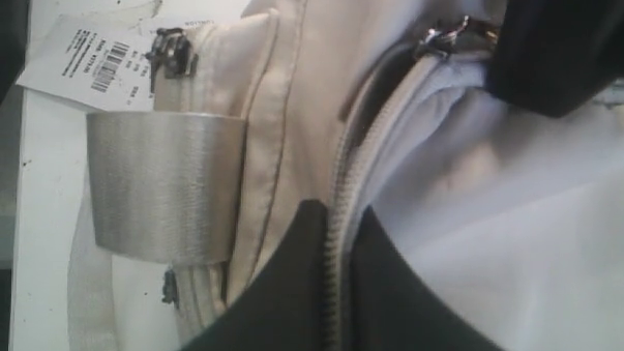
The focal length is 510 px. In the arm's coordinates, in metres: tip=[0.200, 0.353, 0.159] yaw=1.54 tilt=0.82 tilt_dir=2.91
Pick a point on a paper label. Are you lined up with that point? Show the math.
Paper label: pixel (88, 56)
Where the gripper would land if lowered straight down: (261, 300)
Gap right in the image ≈ -0.104 m
Gap up in the image ≈ 0.122 m
Image right, in the arm's axes = (cos(yaw), sin(yaw)) = (cos(1.54), sin(1.54)) = (0.031, 1.000)
Image up, in the arm's axes = (-sin(yaw), cos(yaw)) = (-1.000, 0.031)
Move = gap right · image right + gap up · image up = -0.104 · (0.031, 1.000) + 0.122 · (-1.000, 0.031) = (-0.125, -0.100) m
Target = tip + move = (0.200, 0.353) + (-0.125, -0.100) = (0.075, 0.253) m
Distance to move = √((-0.125)² + (-0.100)²) = 0.160 m
Lined up (within 0.02 m)? 0.160 ≥ 0.02, so no
